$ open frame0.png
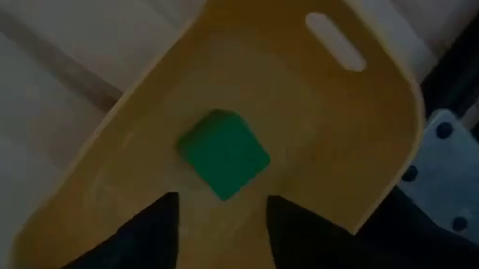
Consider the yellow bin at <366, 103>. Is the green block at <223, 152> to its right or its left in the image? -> left
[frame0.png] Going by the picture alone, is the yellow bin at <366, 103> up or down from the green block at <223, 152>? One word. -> up
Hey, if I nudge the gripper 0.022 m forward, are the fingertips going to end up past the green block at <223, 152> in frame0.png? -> no
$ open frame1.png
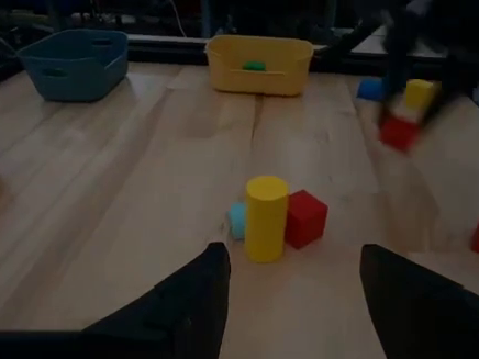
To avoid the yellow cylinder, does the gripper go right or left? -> right
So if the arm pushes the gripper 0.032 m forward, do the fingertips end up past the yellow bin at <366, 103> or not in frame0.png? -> no
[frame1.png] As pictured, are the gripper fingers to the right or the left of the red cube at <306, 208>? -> left
